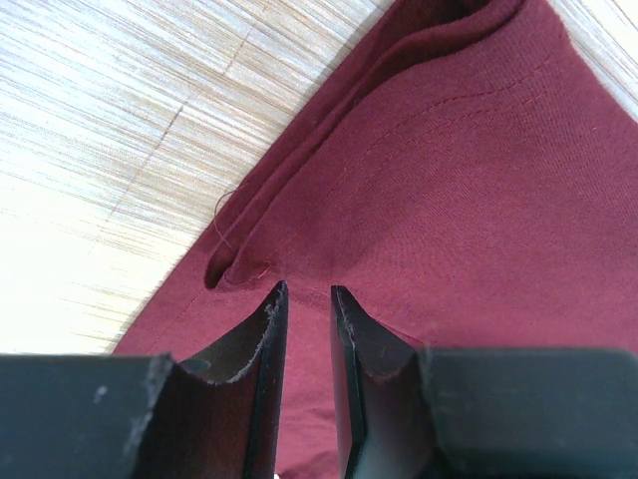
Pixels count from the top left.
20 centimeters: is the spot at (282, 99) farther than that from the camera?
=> No.
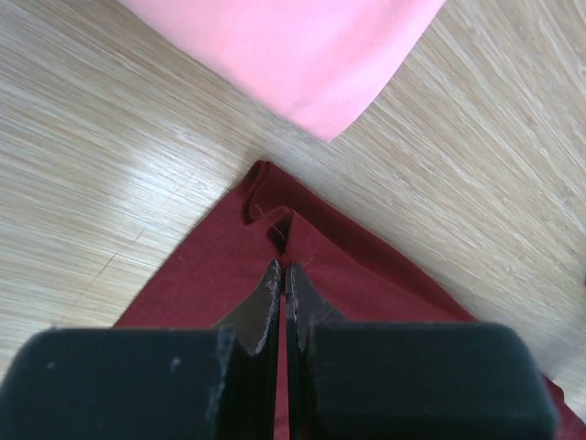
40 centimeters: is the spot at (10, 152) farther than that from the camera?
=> No.
